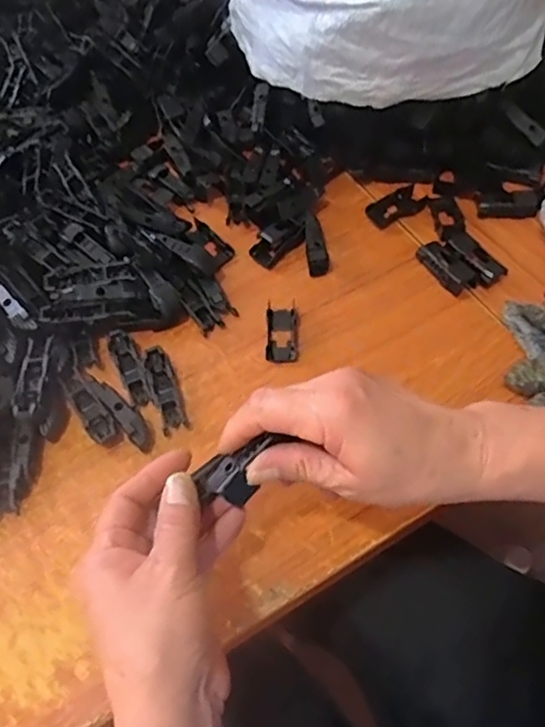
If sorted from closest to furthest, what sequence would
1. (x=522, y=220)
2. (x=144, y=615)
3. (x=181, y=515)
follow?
(x=144, y=615), (x=181, y=515), (x=522, y=220)

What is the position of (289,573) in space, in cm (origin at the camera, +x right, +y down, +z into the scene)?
(1.1, 13.5, 38.5)

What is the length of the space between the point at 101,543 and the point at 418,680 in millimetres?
297

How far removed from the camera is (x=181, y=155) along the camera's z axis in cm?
58.5

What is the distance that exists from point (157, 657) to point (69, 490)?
190 millimetres

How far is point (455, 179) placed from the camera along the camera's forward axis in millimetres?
569

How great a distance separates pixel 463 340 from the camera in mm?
474

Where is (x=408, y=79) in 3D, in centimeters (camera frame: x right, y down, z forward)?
(10.7, -22.5, 47.8)

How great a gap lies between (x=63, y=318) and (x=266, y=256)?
17.9cm

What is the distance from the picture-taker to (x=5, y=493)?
0.42 m

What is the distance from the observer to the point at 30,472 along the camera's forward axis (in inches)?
16.81

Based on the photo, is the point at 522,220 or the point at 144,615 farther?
the point at 522,220

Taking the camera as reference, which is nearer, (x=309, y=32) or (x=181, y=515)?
(x=181, y=515)

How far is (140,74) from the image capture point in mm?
648

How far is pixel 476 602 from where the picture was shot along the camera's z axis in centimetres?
50.0

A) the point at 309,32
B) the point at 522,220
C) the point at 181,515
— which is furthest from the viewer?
the point at 522,220

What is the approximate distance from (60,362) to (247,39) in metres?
0.33

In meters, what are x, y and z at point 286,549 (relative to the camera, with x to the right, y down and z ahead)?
(0.009, 0.123, 0.395)

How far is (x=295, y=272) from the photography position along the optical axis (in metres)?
0.52

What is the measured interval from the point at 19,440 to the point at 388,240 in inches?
13.64

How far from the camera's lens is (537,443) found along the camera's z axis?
30.2cm

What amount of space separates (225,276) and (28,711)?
0.34 meters

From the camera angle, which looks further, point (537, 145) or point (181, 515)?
point (537, 145)
